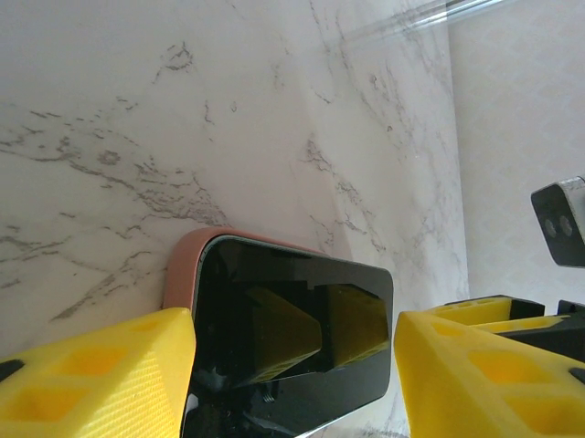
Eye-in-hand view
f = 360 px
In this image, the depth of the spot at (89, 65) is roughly 0.091 m.
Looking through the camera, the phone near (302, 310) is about 0.142 m away.
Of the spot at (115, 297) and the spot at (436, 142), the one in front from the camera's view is the spot at (115, 297).
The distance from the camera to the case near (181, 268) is 0.102 m.
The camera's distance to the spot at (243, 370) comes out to 0.112 m.
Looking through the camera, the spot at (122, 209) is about 0.096 m away.
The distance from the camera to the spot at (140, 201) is 0.101 m.
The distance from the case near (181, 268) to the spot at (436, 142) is 0.458 m.
